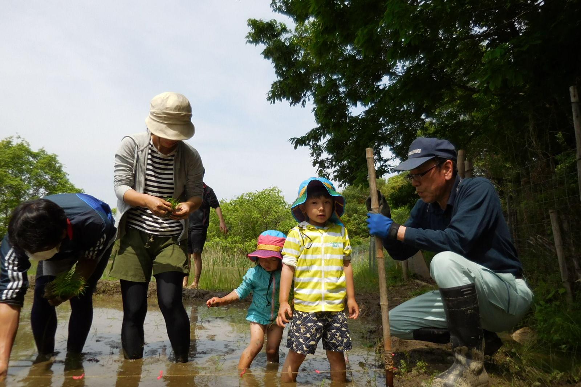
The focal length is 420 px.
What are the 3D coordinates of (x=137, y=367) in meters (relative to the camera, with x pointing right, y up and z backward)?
(-1.22, -1.39, -3.32)

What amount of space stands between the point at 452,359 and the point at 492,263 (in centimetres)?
103

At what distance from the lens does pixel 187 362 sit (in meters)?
3.50

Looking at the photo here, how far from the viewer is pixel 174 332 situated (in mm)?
3348

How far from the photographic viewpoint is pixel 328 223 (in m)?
3.28

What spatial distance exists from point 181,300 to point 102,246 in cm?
84

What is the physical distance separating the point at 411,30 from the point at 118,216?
4.58 metres

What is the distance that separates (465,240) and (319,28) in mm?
6076

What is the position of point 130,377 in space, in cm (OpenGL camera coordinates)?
(-118, -136, -309)

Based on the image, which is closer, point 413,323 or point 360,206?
point 413,323

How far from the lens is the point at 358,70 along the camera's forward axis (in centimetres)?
895

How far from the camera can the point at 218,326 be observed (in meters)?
5.26

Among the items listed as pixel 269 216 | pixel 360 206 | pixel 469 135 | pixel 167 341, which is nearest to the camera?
pixel 167 341

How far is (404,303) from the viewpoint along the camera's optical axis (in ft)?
11.4

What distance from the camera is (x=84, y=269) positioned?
11.5 ft

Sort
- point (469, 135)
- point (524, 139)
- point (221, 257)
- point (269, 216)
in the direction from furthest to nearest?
point (269, 216), point (221, 257), point (469, 135), point (524, 139)

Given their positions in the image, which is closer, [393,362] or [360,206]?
[393,362]

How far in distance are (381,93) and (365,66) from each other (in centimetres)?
108

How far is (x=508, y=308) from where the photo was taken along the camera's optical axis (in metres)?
2.87

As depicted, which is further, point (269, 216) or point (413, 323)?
point (269, 216)

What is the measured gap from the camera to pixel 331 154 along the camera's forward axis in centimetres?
1148

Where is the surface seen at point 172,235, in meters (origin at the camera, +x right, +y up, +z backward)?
(-0.98, -0.35, -3.47)

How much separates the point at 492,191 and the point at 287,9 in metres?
13.0
